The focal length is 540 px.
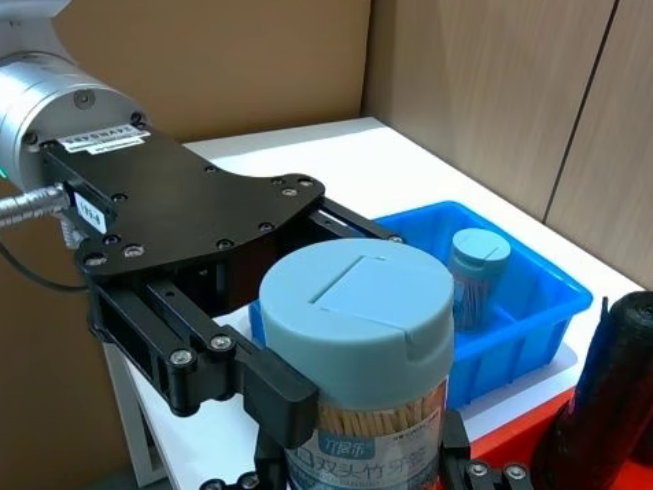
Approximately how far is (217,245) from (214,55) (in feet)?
2.144

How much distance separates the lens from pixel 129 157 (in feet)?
0.650

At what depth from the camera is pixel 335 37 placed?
82.5cm

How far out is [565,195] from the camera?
2.032 feet

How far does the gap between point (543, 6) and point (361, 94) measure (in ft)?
1.183

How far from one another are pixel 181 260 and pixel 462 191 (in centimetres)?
60.7

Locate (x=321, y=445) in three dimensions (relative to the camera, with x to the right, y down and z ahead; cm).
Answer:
(-0.1, 4.7, 12.5)

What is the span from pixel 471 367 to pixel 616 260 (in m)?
0.305

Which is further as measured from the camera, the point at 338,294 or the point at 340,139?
the point at 340,139

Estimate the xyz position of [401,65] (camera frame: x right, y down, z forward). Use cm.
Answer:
(11.3, -26.9, 81.5)

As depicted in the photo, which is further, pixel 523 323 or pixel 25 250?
pixel 25 250

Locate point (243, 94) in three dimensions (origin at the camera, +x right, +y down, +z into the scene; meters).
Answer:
(-0.120, -0.219, 0.797)

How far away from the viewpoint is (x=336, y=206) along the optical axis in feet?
0.626

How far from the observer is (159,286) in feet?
0.485

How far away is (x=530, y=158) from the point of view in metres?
0.651

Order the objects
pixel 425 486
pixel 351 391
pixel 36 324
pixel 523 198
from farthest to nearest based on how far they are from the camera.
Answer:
pixel 36 324 → pixel 523 198 → pixel 425 486 → pixel 351 391

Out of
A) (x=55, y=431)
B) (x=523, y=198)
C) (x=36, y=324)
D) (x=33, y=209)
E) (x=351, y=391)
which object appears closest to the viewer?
(x=351, y=391)

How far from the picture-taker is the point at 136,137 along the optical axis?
0.695ft

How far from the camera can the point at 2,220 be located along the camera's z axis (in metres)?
0.180

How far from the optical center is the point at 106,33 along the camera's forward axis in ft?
2.189

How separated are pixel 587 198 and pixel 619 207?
0.039 m

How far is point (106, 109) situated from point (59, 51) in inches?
2.05
